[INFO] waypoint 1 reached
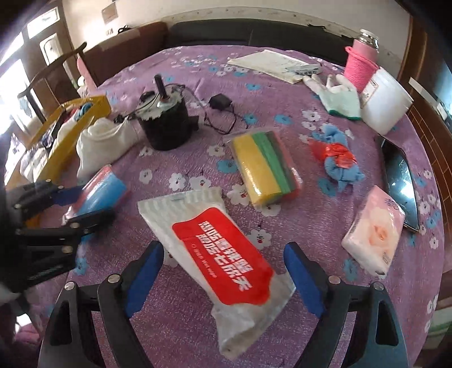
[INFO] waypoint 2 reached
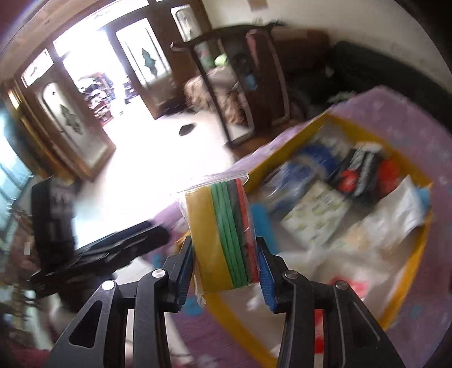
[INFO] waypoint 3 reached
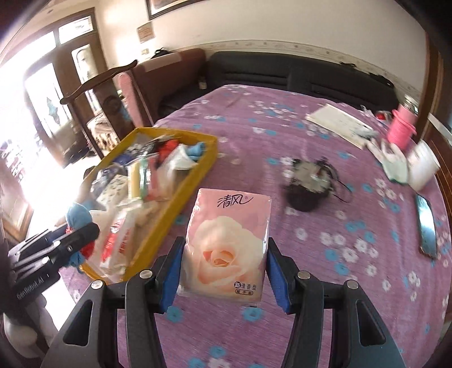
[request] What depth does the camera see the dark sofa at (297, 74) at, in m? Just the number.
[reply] 1.071
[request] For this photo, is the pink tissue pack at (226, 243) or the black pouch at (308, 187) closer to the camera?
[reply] pink tissue pack
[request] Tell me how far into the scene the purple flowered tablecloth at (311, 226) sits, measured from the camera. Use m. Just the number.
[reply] 0.228
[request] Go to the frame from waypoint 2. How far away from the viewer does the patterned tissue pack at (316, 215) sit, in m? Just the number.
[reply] 0.162
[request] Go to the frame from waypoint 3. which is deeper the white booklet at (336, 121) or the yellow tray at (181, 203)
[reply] white booklet
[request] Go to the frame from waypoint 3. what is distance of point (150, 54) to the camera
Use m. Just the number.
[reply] 1.638
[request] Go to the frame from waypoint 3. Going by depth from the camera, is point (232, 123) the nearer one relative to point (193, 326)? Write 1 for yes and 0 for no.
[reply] 0
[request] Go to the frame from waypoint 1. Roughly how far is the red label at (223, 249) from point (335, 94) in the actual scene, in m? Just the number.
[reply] 0.300
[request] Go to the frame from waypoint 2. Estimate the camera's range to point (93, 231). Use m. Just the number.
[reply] 1.385
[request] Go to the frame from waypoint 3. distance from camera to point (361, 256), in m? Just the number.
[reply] 0.183
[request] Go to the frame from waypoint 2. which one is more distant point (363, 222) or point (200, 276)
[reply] point (363, 222)
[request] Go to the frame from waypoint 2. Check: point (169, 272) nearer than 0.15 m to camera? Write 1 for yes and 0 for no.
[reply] 1
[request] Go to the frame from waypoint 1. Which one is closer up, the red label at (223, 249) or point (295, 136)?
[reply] red label at (223, 249)
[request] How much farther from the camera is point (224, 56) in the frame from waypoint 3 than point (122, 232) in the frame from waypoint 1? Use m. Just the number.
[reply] 1.116
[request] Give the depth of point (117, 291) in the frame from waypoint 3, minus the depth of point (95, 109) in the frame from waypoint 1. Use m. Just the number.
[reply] -0.158
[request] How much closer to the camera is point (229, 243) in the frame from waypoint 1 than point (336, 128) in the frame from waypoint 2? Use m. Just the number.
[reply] 0.123
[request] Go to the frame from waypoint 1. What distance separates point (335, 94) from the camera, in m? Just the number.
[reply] 0.212
